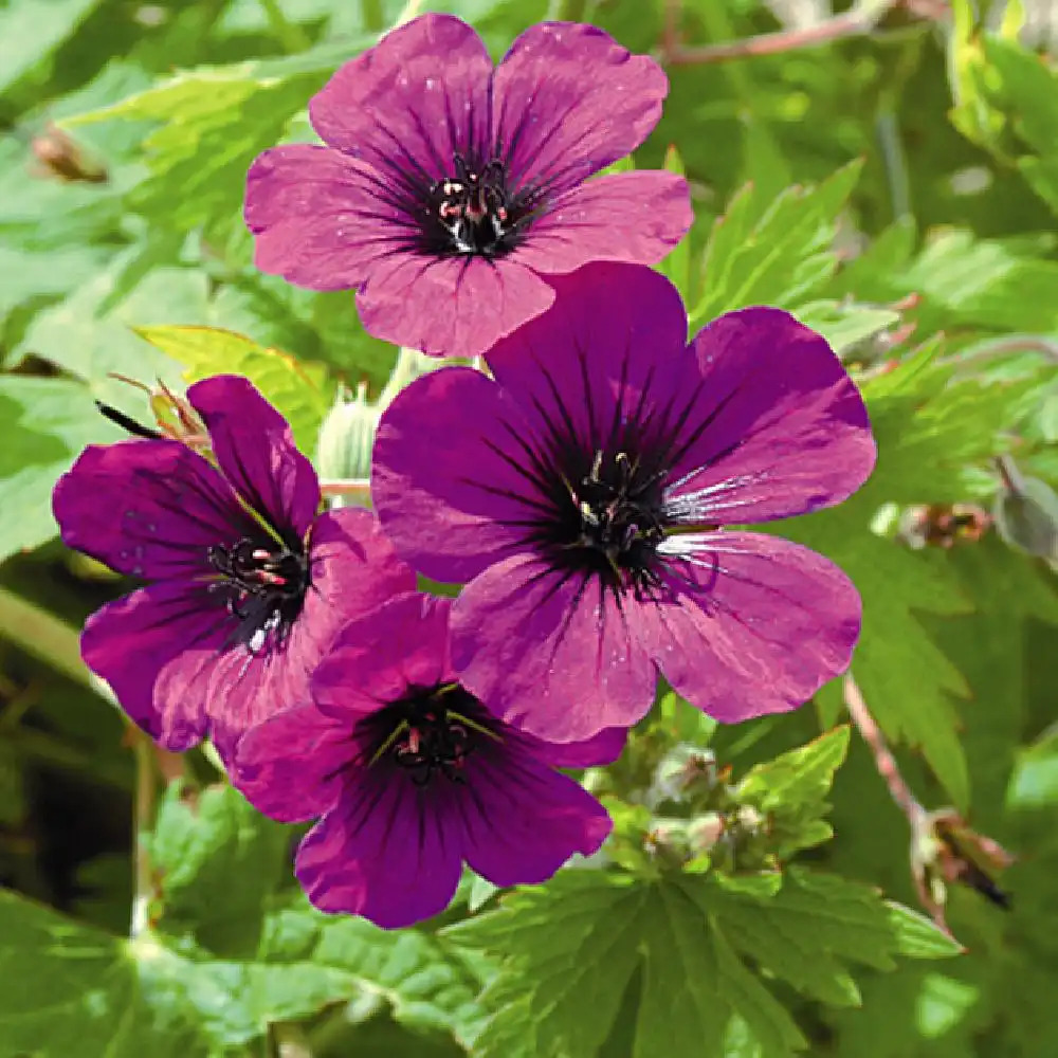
I want to know how far the hairy stem at pixel (142, 832) is from the camera. Give it in cm.
18.6 cm
Estimate how far from the lens the small green leaflet at pixel (258, 366) is. Give it in cm.
16.1 cm
What's farther from the viewpoint: the green leaf at pixel (900, 575) or the dark purple flower center at pixel (607, 520)?
The green leaf
Where along the depth axis is the purple geranium flower at pixel (631, 506), counting from the camera (cm)?
14.4 cm
Of the two, the surface at (658, 469) and the dried brown bud at pixel (954, 861), which is closest to the camera?
The surface at (658, 469)
Distance to the surface at (242, 38) exceeds distance to the surface at (127, 667) by how much (cm)?
8.7 cm
The surface at (612, 302) is how far from the camera (cm)?
14.0 cm
